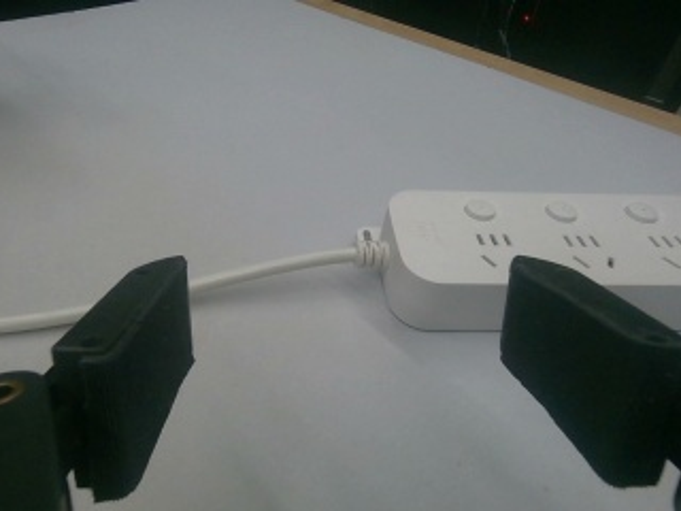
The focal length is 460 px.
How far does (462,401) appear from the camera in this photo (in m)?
0.189

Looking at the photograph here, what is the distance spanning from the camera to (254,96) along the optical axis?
37.9cm

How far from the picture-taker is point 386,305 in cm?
22.2

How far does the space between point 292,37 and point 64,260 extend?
38.0 cm

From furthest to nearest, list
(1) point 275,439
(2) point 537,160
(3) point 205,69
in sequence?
1. (3) point 205,69
2. (2) point 537,160
3. (1) point 275,439

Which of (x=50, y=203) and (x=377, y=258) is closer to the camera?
(x=377, y=258)

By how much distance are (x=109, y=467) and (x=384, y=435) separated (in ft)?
0.410

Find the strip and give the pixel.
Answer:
(579, 260)

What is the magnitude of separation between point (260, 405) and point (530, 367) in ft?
0.368

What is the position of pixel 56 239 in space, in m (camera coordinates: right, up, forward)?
(-0.150, 0.008, 0.231)

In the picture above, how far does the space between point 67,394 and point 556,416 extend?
82 mm

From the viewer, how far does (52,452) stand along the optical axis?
1.90 inches

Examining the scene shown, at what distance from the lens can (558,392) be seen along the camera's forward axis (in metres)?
0.087

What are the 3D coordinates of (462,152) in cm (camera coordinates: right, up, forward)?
(8.6, 7.3, 33.7)

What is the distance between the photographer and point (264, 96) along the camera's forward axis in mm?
380

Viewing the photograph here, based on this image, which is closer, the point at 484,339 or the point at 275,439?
the point at 275,439

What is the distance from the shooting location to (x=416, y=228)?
8.54 inches

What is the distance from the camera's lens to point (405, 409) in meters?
0.183
